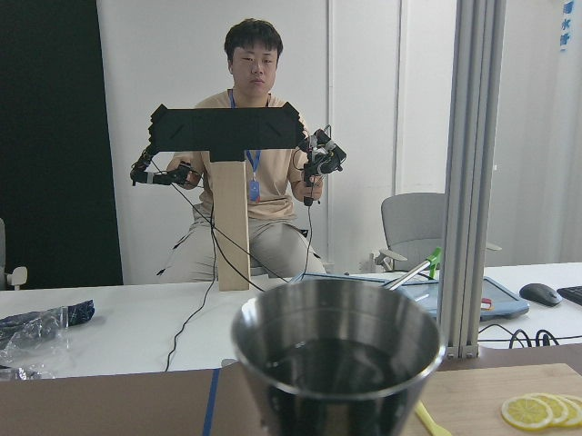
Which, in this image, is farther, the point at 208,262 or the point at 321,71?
the point at 321,71

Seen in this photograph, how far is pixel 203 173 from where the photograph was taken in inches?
69.98

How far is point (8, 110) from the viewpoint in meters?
2.21

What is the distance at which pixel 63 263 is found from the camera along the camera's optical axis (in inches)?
94.66

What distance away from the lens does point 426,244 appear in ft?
7.43

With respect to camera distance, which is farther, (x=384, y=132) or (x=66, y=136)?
(x=384, y=132)

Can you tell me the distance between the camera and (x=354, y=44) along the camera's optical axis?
2.47 metres

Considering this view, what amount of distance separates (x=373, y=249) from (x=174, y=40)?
1.73m

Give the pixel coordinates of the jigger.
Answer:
(274, 399)

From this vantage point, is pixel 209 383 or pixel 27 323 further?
pixel 27 323

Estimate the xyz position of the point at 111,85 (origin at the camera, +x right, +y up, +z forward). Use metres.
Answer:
(-1.009, 0.755, 2.368)

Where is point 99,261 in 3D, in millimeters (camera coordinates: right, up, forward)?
(-1106, -235, 2436)

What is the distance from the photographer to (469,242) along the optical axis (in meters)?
0.65

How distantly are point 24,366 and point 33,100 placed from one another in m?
1.85

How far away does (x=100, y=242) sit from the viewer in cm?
241.7

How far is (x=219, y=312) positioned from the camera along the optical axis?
1151 mm

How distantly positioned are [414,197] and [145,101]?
62.59 inches

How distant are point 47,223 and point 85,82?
0.81 m
